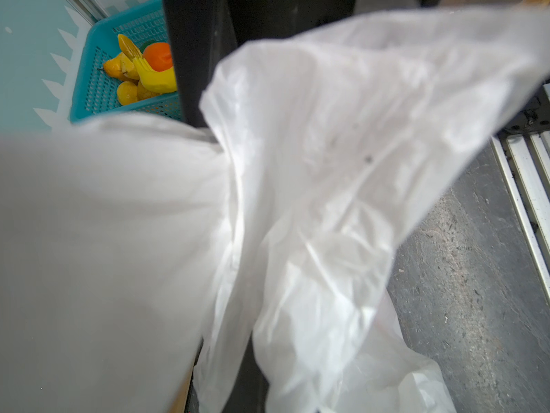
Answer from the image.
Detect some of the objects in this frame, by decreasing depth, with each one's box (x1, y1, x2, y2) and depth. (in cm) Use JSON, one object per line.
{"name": "teal plastic basket", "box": [70, 0, 182, 122], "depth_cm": 50.8}
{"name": "yellow toy banana", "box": [118, 34, 177, 94], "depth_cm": 38.4}

